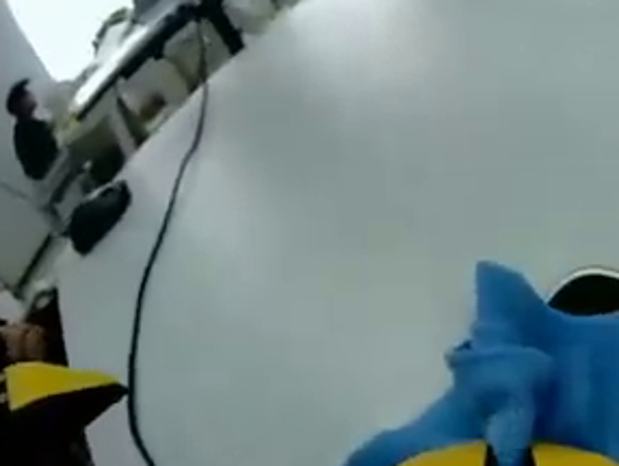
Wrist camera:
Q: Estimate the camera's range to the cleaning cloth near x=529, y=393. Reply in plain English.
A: The distance from the camera to the cleaning cloth near x=529, y=393 is 9.3 centimeters.
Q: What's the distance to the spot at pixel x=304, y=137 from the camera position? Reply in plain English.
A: Relative to the camera, the spot at pixel x=304, y=137 sits at a depth of 32.3 centimeters.
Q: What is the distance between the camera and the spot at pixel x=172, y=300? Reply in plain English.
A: Measured from the camera, the spot at pixel x=172, y=300 is 29.3 centimeters away.
